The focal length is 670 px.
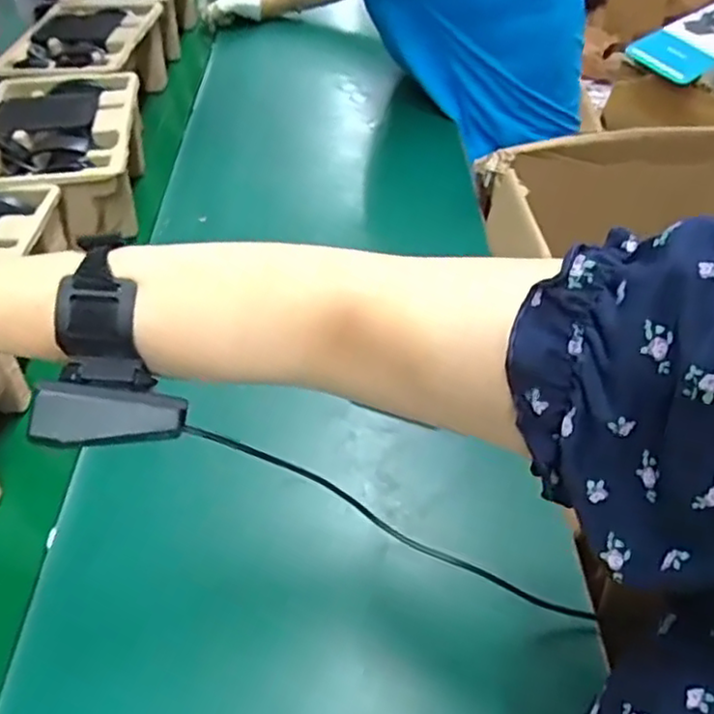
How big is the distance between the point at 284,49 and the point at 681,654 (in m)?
1.072

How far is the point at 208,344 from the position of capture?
0.320m

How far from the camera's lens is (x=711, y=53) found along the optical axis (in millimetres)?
1306

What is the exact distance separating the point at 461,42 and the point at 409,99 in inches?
3.67

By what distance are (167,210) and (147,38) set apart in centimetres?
33.0

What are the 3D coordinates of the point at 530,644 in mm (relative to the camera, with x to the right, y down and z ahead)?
(106, 174, 419)

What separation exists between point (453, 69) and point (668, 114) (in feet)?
2.210

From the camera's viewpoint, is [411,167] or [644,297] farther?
[411,167]

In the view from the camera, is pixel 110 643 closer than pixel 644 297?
No

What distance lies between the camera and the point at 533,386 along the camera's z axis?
252 millimetres

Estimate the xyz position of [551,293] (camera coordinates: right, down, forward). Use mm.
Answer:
(71, -24, 245)

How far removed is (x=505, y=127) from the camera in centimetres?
86.6

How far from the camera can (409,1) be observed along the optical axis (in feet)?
2.560

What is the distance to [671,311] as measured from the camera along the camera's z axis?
217 millimetres

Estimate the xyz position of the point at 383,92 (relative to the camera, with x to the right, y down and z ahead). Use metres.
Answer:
(0.036, -0.366, 0.908)

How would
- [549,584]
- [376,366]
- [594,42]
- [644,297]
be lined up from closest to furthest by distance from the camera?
1. [644,297]
2. [376,366]
3. [549,584]
4. [594,42]

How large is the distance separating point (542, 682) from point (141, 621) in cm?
25.1

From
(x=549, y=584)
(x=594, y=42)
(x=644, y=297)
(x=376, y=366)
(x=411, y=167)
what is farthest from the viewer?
(x=594, y=42)

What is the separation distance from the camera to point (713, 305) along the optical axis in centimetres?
21.2

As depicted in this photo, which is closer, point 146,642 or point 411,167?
point 146,642

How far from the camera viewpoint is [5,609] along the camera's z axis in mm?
478

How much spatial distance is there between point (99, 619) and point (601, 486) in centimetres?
34.1

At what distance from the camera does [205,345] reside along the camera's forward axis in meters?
0.320
